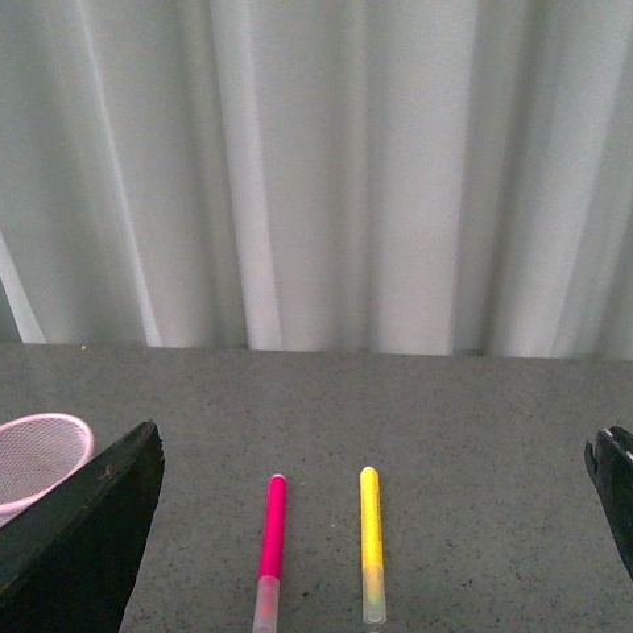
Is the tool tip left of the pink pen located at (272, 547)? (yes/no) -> No
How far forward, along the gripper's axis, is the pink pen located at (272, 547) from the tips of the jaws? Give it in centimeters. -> 17.6 cm
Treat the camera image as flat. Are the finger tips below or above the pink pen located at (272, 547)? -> Above
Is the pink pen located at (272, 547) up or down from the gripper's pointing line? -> Down
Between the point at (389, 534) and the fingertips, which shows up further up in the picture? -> The fingertips
